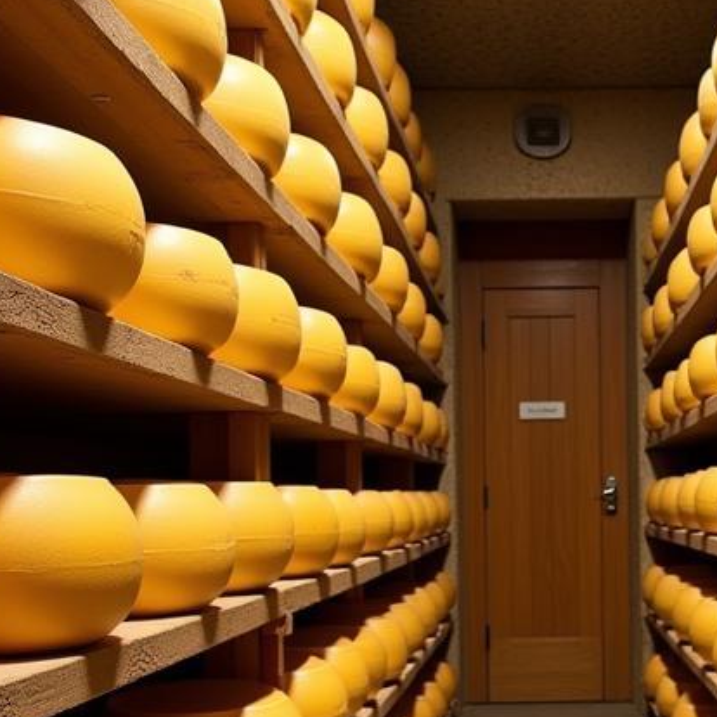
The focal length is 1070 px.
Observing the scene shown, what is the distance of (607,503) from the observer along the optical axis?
579cm

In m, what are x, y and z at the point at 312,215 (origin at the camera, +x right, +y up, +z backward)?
(-0.09, 0.31, -2.65)

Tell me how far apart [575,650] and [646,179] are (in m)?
2.54

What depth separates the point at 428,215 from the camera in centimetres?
542

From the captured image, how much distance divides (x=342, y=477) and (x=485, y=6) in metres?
2.54

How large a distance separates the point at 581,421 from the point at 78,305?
192 inches

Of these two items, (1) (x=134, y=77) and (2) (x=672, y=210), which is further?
(2) (x=672, y=210)

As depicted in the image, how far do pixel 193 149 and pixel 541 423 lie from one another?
14.2ft

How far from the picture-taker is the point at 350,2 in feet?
11.2

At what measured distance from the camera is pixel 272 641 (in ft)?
7.20

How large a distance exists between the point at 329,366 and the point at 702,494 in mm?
1377

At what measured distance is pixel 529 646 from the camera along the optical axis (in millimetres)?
5769

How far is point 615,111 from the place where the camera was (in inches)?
223

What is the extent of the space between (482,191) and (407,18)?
96 centimetres

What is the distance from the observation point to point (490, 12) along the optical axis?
16.4ft

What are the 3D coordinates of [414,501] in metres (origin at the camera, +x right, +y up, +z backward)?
(0.21, -0.52, -3.92)

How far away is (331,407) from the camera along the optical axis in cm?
275

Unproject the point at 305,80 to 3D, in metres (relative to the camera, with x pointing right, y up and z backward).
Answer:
(-0.10, 0.62, -2.73)

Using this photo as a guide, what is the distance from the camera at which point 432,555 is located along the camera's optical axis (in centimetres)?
530
